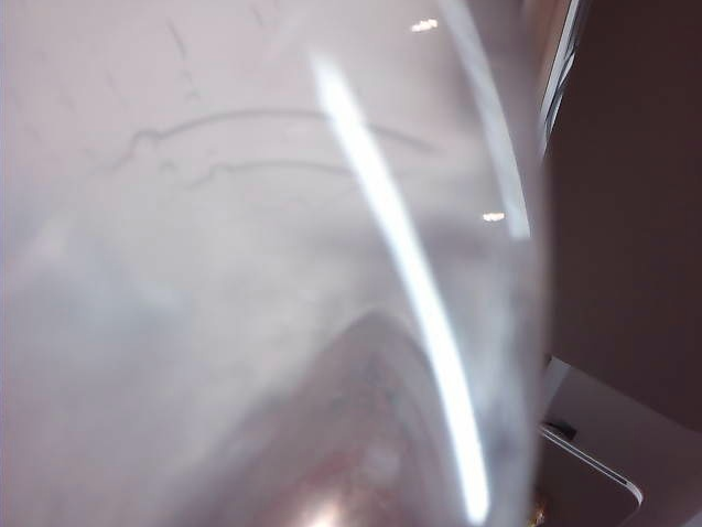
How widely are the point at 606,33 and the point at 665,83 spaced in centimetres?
7.3

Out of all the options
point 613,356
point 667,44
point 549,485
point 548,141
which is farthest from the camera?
point 549,485

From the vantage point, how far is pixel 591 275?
63.6 centimetres

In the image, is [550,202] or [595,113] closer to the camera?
[595,113]

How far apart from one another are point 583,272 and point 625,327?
0.089 metres

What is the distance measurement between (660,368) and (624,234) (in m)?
0.197

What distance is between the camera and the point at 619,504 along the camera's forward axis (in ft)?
3.022

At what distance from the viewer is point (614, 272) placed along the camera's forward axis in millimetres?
613

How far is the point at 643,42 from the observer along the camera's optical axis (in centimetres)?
47.0

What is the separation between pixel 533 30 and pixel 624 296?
1.155 feet

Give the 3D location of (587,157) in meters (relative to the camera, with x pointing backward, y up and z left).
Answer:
(-0.561, 0.119, -0.266)

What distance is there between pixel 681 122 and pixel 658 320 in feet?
0.805

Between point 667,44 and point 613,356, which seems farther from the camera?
point 613,356

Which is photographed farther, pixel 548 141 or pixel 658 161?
pixel 548 141

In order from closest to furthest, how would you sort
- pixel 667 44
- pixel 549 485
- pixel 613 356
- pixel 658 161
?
pixel 667 44, pixel 658 161, pixel 613 356, pixel 549 485

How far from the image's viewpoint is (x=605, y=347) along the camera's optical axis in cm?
67.9

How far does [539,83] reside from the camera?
1.666 ft

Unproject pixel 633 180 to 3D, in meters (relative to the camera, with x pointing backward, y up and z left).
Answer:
(-0.541, 0.090, -0.305)

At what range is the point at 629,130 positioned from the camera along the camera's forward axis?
518 mm

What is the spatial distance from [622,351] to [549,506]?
20.26 inches

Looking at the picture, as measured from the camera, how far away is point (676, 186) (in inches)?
20.33

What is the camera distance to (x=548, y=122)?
1.868ft

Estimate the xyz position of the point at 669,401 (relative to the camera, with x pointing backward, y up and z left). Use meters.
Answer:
(-0.658, -0.182, -0.419)
